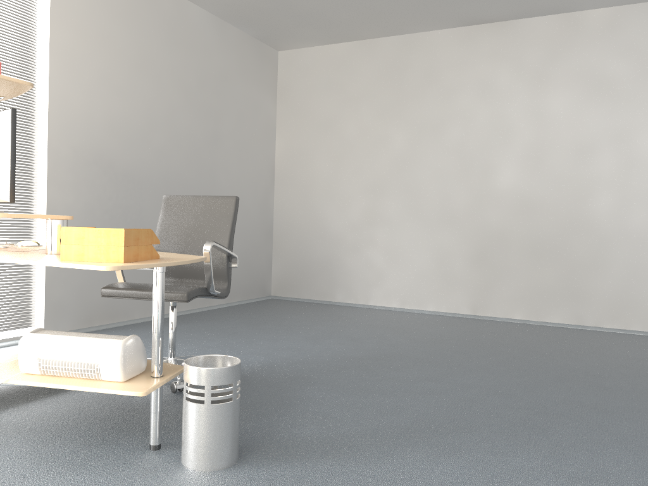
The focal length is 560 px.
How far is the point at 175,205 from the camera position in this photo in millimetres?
3399

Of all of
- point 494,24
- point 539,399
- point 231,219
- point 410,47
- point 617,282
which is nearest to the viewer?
point 539,399

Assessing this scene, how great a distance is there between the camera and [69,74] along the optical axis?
4192mm

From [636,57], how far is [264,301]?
4474 millimetres

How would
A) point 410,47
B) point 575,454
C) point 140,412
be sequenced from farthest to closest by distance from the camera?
point 410,47 > point 140,412 > point 575,454

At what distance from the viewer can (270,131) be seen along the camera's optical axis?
22.0 feet

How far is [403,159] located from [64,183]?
3407 millimetres

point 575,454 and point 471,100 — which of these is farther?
point 471,100

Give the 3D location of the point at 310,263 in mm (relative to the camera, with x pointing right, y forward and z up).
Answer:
(-160, 6607, -242)

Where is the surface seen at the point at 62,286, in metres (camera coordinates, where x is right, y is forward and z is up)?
(-1.96, 4.21, -0.33)

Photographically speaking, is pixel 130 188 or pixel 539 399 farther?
pixel 130 188

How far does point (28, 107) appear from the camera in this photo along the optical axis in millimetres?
3989

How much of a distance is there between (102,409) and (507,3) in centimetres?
477

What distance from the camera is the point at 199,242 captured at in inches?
129

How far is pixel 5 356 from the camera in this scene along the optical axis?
9.78 ft

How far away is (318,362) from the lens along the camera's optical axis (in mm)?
3627

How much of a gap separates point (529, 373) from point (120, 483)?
258 cm

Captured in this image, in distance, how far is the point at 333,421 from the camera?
2.54 metres

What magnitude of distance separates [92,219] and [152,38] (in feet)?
5.65

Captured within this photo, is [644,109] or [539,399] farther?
[644,109]

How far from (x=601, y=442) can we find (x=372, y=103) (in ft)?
15.1

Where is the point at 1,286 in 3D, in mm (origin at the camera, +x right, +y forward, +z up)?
(-2217, 3859, -302)

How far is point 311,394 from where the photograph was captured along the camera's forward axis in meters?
2.93
